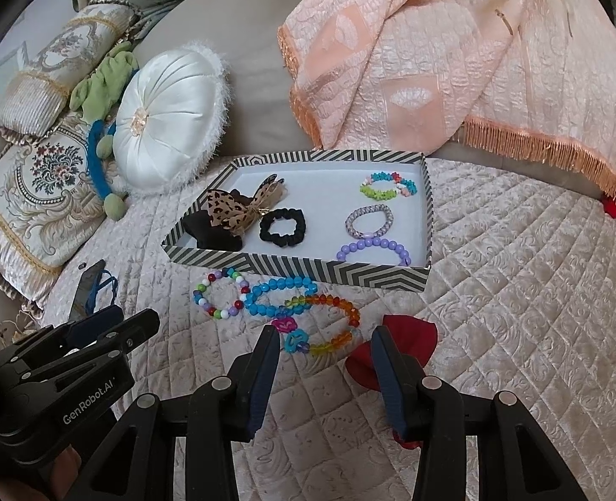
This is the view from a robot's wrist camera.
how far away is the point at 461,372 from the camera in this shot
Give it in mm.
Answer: 166 millimetres.
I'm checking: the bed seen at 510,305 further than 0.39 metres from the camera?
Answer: Nope.
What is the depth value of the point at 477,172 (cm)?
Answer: 36.0 centimetres.
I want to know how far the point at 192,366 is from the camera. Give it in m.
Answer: 0.218 metres.
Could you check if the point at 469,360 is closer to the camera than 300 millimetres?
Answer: Yep.
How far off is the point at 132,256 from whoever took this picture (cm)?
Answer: 36.7 centimetres.
